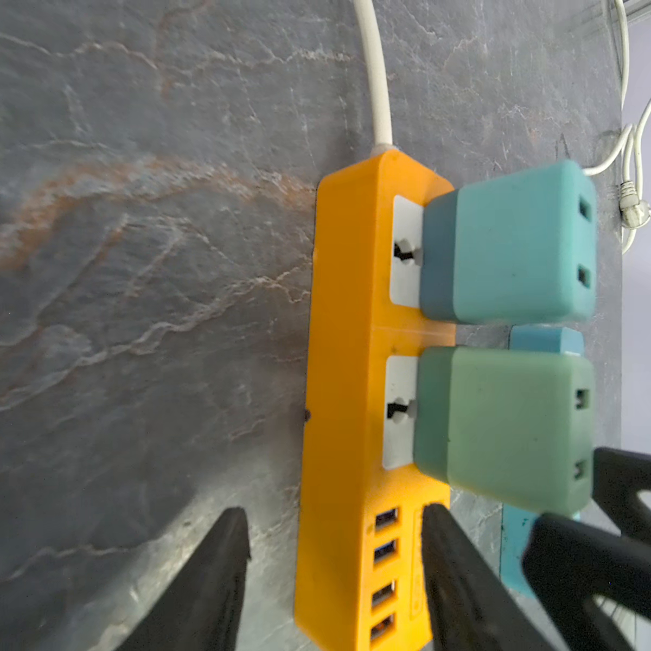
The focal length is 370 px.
Question: In a pixel editor, which arrow, right or left, would you hold to drag a marker placed on the teal plug located at x=507, y=231 over to the orange socket strip? Answer in JSON.
Answer: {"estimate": "left"}

Question: If the orange socket strip were turned to face the teal plug located at x=507, y=231, would it be facing to the right or left in the photo? Answer in JSON.
Answer: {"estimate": "right"}

Question: Where would the green plug located at x=503, y=426 land, bottom or top, once the image is given a quarter-turn counterclockwise? Answer in JSON.
Answer: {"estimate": "top"}

